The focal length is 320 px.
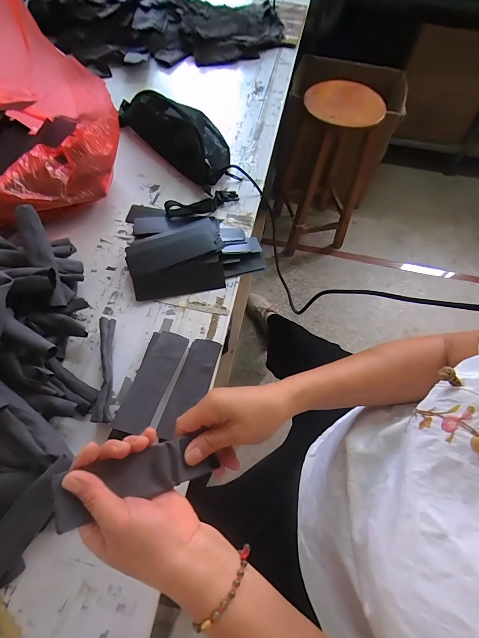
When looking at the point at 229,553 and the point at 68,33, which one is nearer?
the point at 229,553

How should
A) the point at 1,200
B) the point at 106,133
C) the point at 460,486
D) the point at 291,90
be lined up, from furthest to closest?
the point at 291,90 > the point at 106,133 > the point at 1,200 > the point at 460,486

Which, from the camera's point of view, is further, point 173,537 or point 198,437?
point 198,437

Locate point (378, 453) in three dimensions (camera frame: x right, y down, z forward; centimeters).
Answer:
(15.1, 14.7, 34.4)

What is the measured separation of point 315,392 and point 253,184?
0.470 meters

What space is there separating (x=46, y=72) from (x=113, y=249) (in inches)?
15.04

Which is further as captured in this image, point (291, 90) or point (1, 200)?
point (291, 90)

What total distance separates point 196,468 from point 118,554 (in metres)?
0.094

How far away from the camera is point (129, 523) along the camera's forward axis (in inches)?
9.86

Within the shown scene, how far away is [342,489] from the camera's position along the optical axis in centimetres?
35.9

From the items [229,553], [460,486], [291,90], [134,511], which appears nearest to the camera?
[460,486]

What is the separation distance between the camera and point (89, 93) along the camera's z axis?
0.616 m

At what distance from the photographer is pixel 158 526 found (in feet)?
0.849

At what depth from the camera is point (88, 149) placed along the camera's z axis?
1.756 feet

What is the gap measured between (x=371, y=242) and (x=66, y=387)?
1.644 m

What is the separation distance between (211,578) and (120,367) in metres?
0.298

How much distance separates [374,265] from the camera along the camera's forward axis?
1543 mm

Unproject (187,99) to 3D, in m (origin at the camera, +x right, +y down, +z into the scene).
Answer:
(-0.140, -0.594, 0.857)

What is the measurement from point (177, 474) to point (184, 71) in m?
1.008

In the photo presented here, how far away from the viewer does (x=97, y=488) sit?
0.859 feet

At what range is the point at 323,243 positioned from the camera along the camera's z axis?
1.618 metres

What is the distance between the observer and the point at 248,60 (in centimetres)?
88.3

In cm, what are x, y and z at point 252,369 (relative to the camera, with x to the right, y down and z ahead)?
(5.3, 20.6, 129.1)
